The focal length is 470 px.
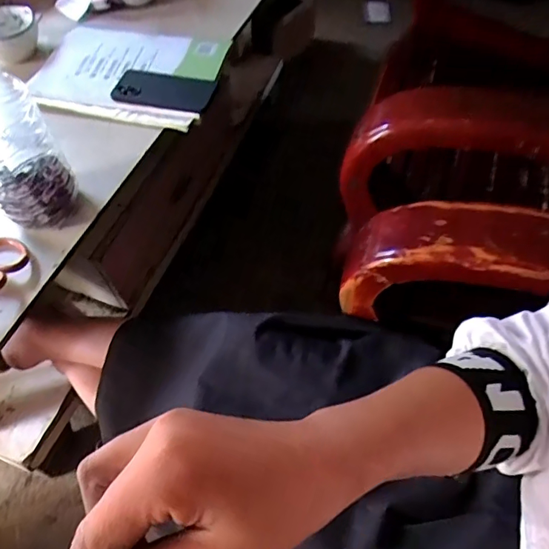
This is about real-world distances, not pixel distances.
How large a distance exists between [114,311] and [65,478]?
1.037 ft

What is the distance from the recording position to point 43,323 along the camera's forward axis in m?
0.703

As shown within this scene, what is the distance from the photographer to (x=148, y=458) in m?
0.193

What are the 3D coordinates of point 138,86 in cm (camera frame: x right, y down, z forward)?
(-21.8, -30.1, 75.8)

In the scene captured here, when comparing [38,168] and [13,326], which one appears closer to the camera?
[13,326]

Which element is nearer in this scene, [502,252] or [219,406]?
[502,252]

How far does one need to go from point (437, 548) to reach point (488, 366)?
19.7 cm

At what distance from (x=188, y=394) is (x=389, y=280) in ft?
0.832

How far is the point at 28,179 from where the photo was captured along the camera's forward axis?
62.0cm

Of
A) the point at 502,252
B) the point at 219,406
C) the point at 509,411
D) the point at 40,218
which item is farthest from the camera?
the point at 40,218

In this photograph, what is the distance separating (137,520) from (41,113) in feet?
2.268

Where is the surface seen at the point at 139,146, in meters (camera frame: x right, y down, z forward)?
(-0.201, -0.189, 0.700)

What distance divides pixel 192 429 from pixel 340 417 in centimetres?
8.5

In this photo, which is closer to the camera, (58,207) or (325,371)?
(325,371)

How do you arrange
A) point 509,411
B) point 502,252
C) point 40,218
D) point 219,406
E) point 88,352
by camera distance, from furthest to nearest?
1. point 88,352
2. point 40,218
3. point 219,406
4. point 502,252
5. point 509,411

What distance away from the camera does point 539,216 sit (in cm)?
44.1

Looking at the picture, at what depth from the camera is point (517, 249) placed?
42.4 cm

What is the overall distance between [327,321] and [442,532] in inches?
9.87

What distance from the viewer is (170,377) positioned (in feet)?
1.798

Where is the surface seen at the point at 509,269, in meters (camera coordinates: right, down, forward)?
(0.210, -0.005, 0.420)

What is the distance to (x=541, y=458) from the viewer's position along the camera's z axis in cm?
31.5

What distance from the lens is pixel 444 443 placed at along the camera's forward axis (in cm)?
28.3

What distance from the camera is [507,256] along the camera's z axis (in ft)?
1.386
